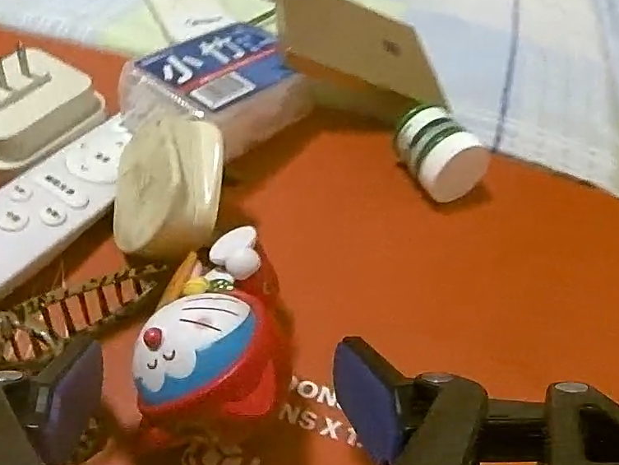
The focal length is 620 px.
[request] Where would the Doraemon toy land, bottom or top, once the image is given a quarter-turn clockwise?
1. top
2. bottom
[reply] 1
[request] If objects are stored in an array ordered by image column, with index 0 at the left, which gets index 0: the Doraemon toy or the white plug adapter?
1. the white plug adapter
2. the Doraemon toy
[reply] 1
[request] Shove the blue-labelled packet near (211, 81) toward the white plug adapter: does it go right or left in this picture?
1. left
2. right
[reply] 1
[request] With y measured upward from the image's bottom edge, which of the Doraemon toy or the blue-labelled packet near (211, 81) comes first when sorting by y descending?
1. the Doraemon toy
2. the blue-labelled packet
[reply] 2
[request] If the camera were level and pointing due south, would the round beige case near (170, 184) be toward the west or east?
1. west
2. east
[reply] 2
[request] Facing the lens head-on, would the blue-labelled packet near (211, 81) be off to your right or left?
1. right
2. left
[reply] 1
